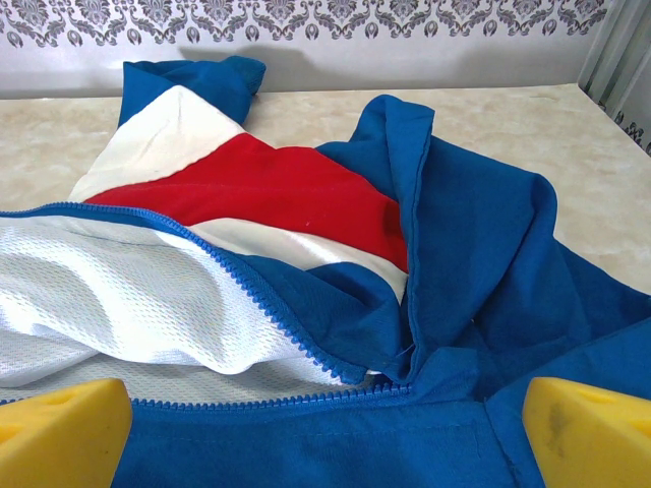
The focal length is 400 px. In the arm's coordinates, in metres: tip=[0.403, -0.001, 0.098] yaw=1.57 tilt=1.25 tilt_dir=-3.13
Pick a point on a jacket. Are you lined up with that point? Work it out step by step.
Jacket: pixel (478, 254)
Spot straight below the gripper: below the picture
Offset right in the picture ≈ 0.073 m
Offset up in the picture ≈ 0.096 m
Picture right, in the arm's axes = (cos(yaw), sin(yaw)) = (cos(1.57), sin(1.57)) = (0.001, 1.000)
Picture up, in the arm's axes = (-sin(yaw), cos(yaw)) = (-1.000, 0.001)
Move = offset right × picture right + offset up × picture up = 0.073 × (0.001, 1.000) + 0.096 × (-1.000, 0.001) = (-0.096, 0.073) m
Goal = tip + move = (0.403, -0.001) + (-0.096, 0.073) = (0.307, 0.072) m
Length of the move = √((-0.096)² + 0.073²) = 0.121 m
Lined up (within 0.02 m)? 0.121 ≥ 0.02, so no
